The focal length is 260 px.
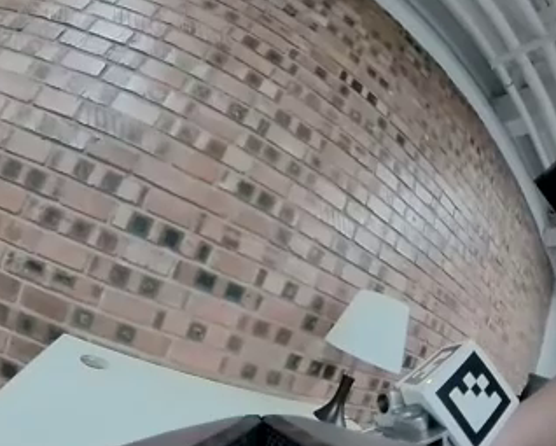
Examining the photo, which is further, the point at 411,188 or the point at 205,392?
the point at 411,188

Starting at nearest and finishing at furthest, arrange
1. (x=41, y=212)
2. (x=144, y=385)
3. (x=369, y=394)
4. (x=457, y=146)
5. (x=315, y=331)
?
(x=144, y=385) < (x=41, y=212) < (x=315, y=331) < (x=369, y=394) < (x=457, y=146)

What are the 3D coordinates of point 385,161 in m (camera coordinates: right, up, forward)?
(0.364, 0.214, 0.891)

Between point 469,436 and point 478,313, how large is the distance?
1.375 meters

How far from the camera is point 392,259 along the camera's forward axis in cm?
85.6

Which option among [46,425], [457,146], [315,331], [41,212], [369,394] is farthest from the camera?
[457,146]

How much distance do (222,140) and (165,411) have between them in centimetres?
59.9

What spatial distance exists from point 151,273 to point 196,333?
175 mm

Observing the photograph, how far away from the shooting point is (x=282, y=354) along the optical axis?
25.32 inches

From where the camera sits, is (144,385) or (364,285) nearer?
(144,385)

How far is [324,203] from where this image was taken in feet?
2.472

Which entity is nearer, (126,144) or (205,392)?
(205,392)

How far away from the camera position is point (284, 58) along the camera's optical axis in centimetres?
76.1

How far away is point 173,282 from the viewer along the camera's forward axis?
54.9 centimetres

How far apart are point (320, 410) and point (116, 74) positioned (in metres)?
0.997

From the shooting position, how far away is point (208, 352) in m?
0.559

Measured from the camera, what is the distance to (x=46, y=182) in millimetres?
452

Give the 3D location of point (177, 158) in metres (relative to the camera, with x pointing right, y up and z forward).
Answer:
(-0.228, 0.156, 0.590)

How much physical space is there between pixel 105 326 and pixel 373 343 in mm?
616

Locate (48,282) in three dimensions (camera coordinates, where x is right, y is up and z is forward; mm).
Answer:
(-482, -105, 426)

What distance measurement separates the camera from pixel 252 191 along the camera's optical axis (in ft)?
2.169

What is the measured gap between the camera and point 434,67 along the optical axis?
116.3 cm

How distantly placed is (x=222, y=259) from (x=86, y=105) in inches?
19.12
